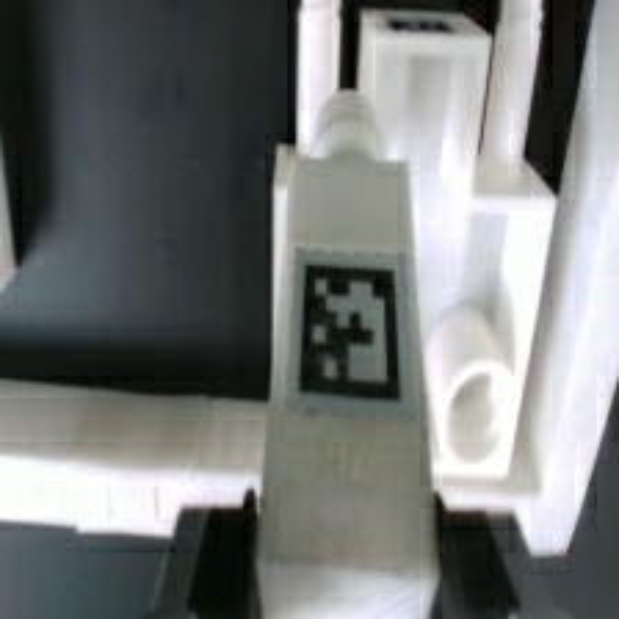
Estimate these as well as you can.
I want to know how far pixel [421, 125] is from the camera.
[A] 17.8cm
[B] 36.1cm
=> A
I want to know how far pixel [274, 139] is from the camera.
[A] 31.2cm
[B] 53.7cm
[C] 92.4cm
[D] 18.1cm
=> D
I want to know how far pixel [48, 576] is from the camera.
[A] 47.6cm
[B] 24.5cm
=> B
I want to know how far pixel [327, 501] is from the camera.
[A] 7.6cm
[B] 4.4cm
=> A
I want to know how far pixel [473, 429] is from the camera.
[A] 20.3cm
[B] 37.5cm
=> A
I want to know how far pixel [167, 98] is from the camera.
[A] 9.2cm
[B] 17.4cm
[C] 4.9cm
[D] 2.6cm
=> B
